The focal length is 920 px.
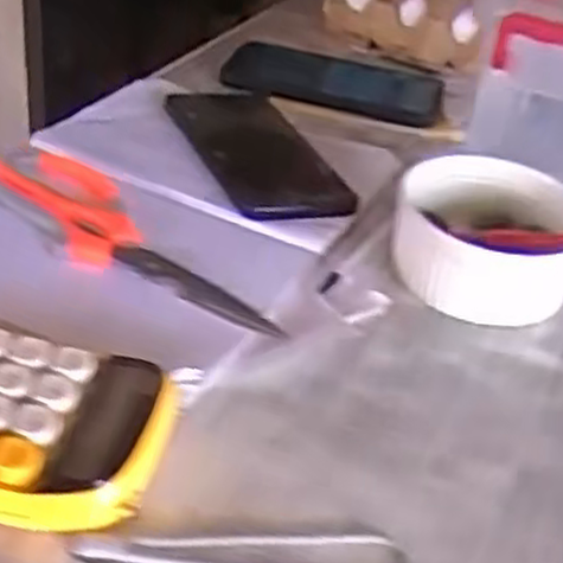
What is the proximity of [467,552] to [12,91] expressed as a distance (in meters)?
1.497

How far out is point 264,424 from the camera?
0.405 meters

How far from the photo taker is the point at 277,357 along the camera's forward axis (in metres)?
0.441

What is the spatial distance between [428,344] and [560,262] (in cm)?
7.8

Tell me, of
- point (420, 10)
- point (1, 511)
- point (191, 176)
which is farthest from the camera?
point (420, 10)

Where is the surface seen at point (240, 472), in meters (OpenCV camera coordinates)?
(-0.017, 0.080, 0.381)

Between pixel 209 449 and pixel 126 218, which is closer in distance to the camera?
pixel 209 449

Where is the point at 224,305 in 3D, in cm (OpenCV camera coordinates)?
(-2.9, 1.2, 45.9)

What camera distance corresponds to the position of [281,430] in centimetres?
40.2

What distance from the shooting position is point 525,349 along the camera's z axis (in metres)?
0.482

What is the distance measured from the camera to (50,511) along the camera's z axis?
33.8cm

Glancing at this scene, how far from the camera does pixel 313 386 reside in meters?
0.429

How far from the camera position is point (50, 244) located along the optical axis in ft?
1.560

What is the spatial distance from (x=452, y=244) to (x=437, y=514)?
0.488 feet

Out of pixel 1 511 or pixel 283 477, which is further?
pixel 283 477

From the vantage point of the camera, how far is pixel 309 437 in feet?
1.318

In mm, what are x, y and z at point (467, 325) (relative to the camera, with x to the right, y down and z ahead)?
(100, 24, 492)

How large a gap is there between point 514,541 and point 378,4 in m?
0.503

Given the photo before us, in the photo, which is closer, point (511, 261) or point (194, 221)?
point (511, 261)

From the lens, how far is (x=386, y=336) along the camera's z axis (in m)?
0.461

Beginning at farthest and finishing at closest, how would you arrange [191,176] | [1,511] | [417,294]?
[191,176], [417,294], [1,511]

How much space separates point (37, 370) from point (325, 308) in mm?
157

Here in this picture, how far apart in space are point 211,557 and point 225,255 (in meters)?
0.199
